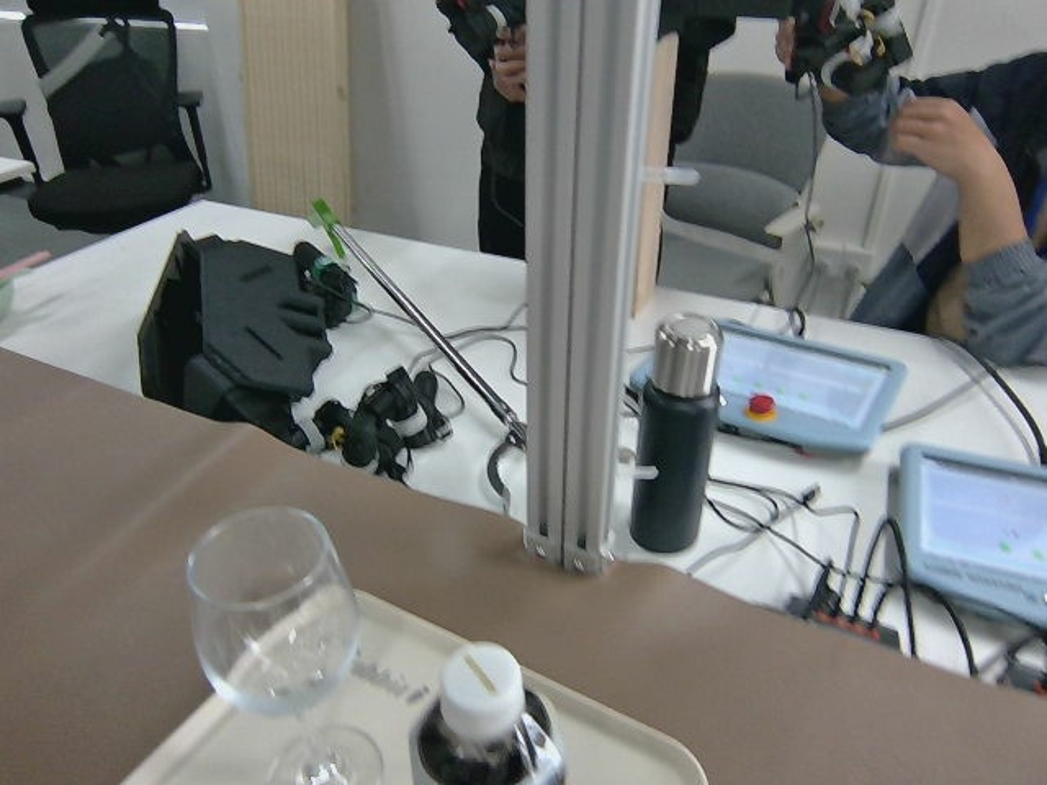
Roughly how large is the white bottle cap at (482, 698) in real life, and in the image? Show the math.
True span ≈ 4.5 cm
Endpoints: (482, 643), (482, 743)
Span in the image = 743 − 643 = 100 px
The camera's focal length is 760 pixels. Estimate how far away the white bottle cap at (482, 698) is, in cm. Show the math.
Distance = focal length × true span / span in the image = 760 × 4.5 / 100 = 34.2 cm
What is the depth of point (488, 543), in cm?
64.5
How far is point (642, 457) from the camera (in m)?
0.669
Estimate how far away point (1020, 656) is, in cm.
60.9
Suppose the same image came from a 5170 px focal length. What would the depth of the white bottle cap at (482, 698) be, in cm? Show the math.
Distance = focal length × true span / span in the image = 5170 × 4.5 / 100 = 232.7 cm
